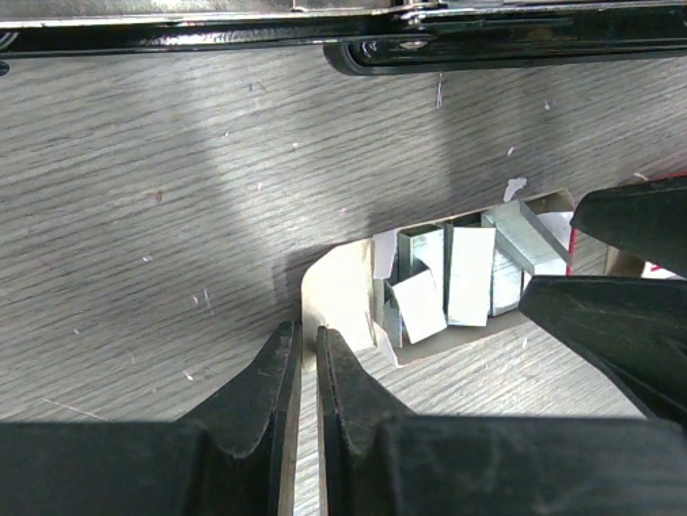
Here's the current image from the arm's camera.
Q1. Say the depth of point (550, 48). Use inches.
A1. 6.0 inches

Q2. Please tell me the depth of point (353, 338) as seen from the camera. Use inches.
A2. 6.4 inches

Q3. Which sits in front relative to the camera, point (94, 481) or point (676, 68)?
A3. point (94, 481)

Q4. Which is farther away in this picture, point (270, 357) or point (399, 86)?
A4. point (399, 86)

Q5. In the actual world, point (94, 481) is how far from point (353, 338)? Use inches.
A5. 5.2 inches

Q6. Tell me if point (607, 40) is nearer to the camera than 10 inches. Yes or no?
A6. yes

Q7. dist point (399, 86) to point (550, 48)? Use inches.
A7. 1.8 inches

